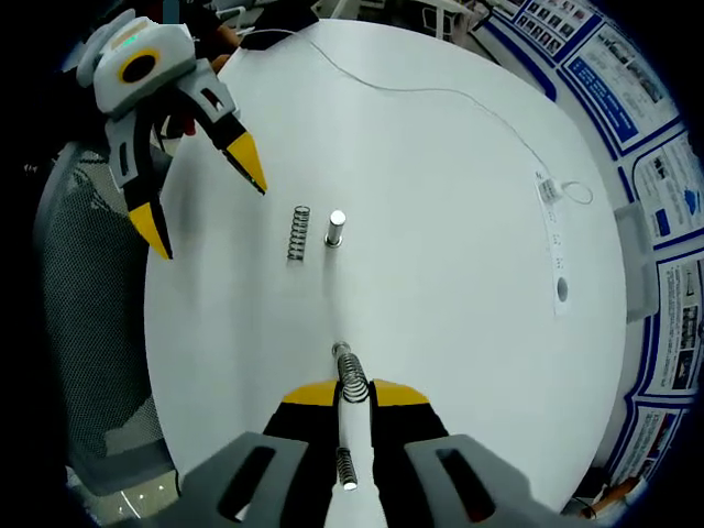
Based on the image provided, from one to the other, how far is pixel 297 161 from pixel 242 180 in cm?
6.6

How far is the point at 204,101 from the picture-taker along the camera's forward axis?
0.336 ft

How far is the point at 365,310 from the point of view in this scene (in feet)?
0.72

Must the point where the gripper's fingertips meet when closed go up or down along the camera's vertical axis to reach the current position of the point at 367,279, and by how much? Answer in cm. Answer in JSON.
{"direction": "up", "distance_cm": 5.4}

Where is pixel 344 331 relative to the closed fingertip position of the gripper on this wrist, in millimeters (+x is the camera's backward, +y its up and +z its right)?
(-88, 5, -15)

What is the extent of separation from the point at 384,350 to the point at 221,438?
209mm

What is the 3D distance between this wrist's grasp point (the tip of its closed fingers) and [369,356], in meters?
0.09

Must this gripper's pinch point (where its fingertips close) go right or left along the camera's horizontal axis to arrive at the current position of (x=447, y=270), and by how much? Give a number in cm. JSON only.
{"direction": "right", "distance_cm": 9.5}

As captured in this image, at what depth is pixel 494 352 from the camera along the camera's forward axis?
23.6 cm

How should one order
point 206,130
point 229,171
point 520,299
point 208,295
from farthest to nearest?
point 520,299
point 229,171
point 208,295
point 206,130

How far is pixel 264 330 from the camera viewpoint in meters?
0.20

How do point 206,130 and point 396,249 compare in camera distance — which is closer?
point 206,130

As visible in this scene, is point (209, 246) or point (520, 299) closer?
point (209, 246)

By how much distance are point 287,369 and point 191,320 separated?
111 mm

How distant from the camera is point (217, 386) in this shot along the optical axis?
184 mm

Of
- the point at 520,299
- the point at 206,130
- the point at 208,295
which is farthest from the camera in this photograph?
the point at 520,299

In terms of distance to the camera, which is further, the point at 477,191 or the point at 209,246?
the point at 477,191

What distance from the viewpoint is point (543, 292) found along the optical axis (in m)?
0.27

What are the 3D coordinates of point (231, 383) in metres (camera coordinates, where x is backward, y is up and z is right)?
(-0.187, -0.111, -0.124)

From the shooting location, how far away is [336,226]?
0.17 m

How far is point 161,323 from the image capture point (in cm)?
18.2

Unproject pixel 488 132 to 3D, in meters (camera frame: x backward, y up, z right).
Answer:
(-0.299, 0.239, 0.228)

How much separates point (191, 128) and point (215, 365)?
23.0cm

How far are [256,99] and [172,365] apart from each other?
0.36 metres

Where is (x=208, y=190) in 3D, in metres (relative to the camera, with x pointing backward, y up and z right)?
(-0.213, 0.091, -0.167)

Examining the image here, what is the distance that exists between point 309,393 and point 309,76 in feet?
1.31

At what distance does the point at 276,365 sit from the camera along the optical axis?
7.81 inches
